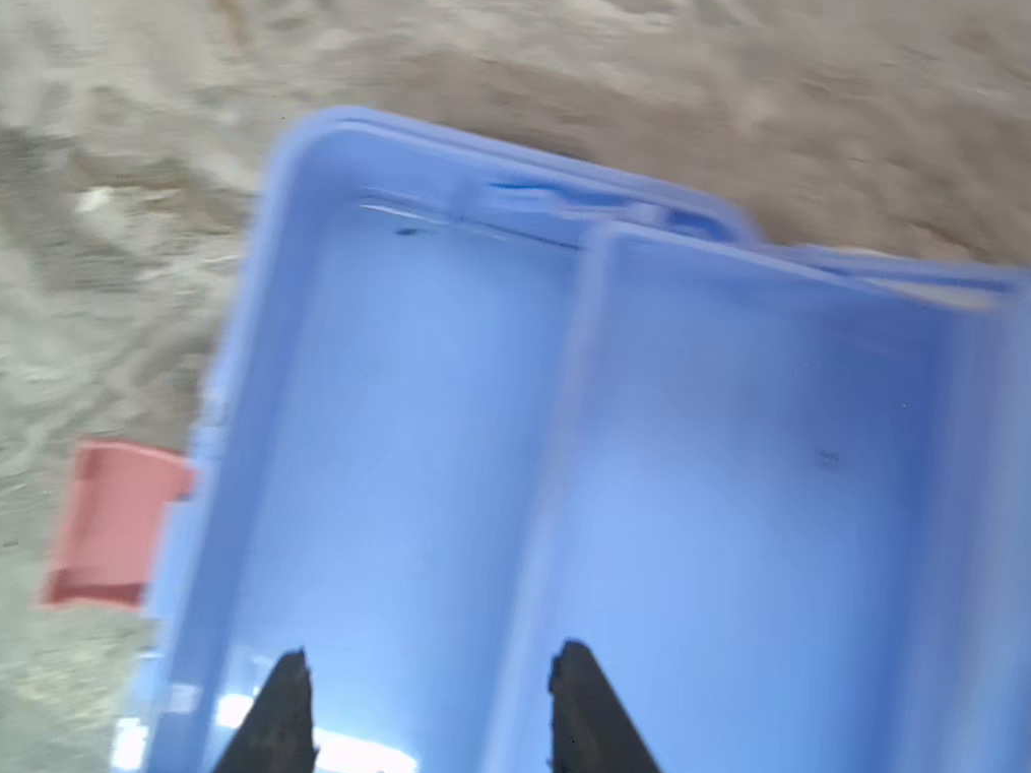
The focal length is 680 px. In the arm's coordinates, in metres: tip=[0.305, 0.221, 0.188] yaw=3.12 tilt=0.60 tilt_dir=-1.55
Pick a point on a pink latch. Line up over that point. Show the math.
Pink latch: at (113, 526)
Where the gripper would land: (424, 501)
Gap right in the picture ≈ -0.097 m
Gap up in the picture ≈ 0.000 m
Picture right, in the arm's axes = (cos(yaw), sin(yaw)) = (cos(3.12), sin(3.12)) = (-1.000, 0.022)
Picture up, in the arm's axes = (-sin(yaw), cos(yaw)) = (-0.022, -1.000)
Move = gap right × picture right + gap up × picture up = -0.097 × (-1.000, 0.022) + 0.000 × (-0.022, -1.000) = (0.097, -0.002) m
Target = tip + move = (0.305, 0.221) + (0.097, -0.002) = (0.402, 0.219) m
Distance to move = √(0.097² + (-0.002)²) = 0.097 m
Lined up to begin with (within 0.02 m)? 0.097 ≥ 0.02, so no
